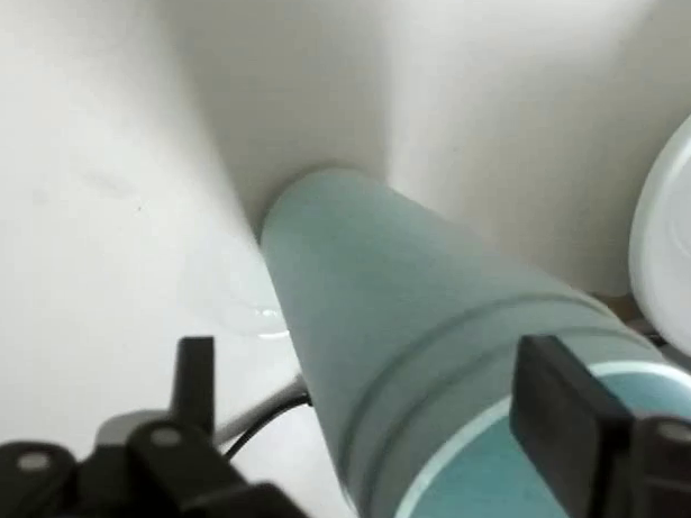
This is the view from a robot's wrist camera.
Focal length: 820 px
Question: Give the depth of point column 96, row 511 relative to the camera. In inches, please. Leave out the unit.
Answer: 4.3

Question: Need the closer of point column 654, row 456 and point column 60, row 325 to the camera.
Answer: point column 654, row 456

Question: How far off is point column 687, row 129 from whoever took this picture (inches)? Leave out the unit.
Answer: 13.0

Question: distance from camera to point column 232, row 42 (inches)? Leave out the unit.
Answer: 11.7

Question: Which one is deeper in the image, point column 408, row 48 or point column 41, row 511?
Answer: point column 408, row 48

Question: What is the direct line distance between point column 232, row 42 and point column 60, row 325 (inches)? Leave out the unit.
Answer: 5.1

